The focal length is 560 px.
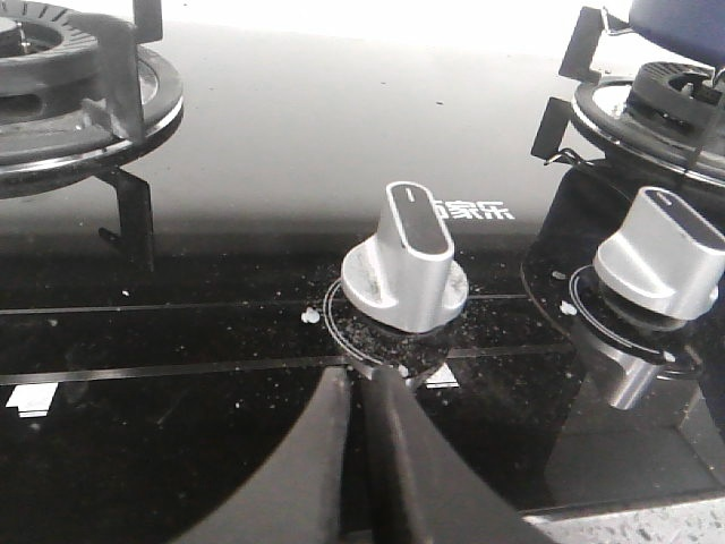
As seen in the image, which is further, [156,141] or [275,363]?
[156,141]

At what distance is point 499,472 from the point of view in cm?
15.0

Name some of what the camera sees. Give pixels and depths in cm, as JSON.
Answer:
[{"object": "silver knob", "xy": [404, 261], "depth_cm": 16.5}, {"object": "pot", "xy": [680, 22], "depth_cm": 32.6}]

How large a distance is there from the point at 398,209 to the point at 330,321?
4.5 centimetres

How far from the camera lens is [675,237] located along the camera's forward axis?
193 millimetres

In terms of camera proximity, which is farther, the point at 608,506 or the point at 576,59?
the point at 576,59

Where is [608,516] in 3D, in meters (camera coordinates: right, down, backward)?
(0.062, 0.068, -0.143)

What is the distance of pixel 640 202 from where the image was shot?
0.21 meters

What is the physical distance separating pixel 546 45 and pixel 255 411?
1.698ft

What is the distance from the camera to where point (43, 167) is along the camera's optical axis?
0.24 m

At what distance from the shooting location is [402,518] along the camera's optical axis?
0.213 feet

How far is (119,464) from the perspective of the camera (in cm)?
13.8

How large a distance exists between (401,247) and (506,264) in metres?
0.08

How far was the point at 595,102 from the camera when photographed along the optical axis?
391 mm

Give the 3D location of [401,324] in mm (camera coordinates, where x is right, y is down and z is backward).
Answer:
(12, 24, -175)

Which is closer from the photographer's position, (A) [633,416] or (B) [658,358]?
(A) [633,416]

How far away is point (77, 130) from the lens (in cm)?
26.0

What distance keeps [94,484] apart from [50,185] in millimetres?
150
